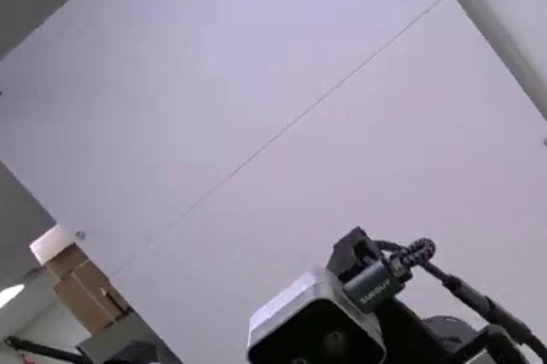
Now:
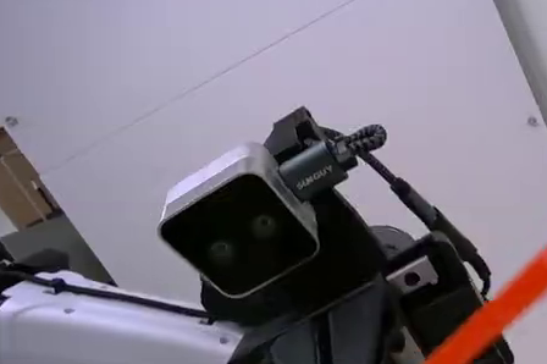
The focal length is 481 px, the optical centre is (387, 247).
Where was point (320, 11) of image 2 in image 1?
[330, 84]
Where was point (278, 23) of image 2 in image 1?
[295, 103]
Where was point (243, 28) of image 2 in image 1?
[265, 114]
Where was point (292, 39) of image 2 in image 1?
[309, 114]
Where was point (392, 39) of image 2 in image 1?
[400, 95]
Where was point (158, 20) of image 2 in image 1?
[191, 122]
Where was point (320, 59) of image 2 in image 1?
[338, 126]
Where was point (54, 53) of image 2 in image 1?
[108, 169]
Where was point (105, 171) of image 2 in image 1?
[163, 264]
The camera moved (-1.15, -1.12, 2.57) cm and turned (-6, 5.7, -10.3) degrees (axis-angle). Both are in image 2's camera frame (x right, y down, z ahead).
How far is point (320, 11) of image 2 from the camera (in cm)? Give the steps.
Match in image 1: (330, 84)
Lens distortion: small
Without the rotation = (330, 84) rotated by (6, -5.7, 10.3) degrees = (314, 10)
Parallax in x = 314 - 320 = -6 px, too small to triangulate
Estimated depth ~ 74.4 cm
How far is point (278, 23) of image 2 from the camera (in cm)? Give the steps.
Match in image 1: (295, 103)
Lens distortion: small
Without the rotation = (295, 103) rotated by (6, -5.7, 10.3) degrees = (274, 23)
Parallax in x = 274 - 278 = -4 px, too small to triangulate
Estimated depth ~ 74.1 cm
